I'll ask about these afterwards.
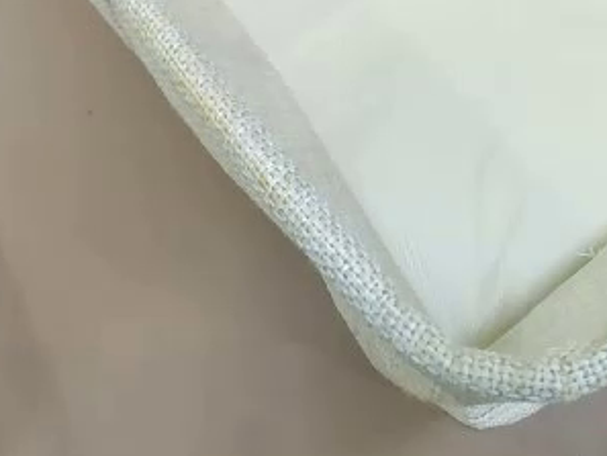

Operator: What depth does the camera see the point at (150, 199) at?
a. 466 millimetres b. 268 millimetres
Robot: b
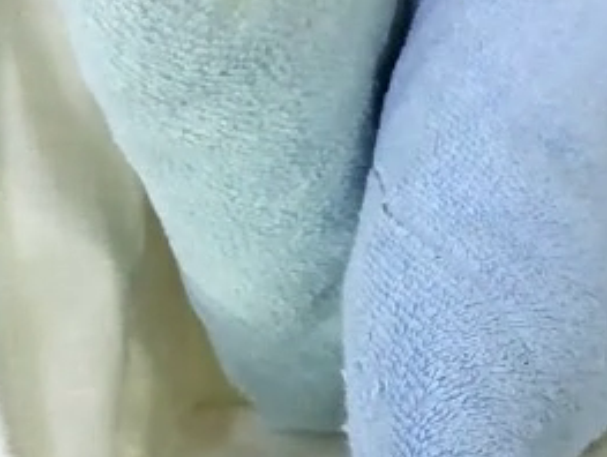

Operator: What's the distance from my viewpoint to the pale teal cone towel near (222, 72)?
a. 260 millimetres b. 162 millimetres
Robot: b
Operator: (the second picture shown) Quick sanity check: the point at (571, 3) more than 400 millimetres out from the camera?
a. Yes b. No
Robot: b
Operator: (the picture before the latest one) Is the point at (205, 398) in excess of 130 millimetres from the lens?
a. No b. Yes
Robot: b
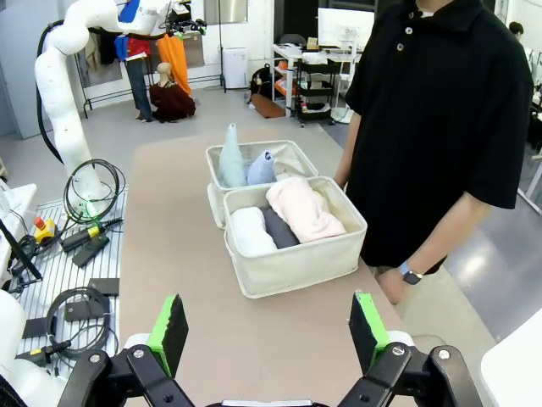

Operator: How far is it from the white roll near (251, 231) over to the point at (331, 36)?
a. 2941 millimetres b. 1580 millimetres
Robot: a
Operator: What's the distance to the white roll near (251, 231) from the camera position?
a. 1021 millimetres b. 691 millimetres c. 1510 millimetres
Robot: b
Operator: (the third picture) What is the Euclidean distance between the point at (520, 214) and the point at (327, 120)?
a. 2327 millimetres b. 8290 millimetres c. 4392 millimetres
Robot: a
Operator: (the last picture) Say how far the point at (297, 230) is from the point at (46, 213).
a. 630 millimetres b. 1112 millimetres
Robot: b
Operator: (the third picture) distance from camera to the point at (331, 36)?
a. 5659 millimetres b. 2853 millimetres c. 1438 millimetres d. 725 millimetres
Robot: b
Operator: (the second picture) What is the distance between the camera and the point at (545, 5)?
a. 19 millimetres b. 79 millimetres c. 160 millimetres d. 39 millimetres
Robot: c
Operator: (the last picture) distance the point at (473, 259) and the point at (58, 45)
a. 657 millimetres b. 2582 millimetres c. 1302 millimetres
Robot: b
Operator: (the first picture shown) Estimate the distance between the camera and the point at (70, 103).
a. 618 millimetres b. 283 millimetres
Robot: b
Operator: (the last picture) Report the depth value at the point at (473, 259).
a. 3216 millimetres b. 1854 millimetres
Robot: b
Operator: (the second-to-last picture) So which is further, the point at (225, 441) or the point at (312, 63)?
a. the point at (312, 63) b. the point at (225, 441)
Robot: b
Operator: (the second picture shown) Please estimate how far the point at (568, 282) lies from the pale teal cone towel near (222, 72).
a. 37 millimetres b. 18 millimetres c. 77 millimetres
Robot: c
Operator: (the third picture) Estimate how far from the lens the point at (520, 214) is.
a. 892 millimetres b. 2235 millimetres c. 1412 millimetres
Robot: b
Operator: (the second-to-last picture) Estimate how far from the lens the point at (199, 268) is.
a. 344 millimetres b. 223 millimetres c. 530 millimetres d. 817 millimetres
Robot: b
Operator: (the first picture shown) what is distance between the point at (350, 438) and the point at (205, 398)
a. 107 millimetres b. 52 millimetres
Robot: b
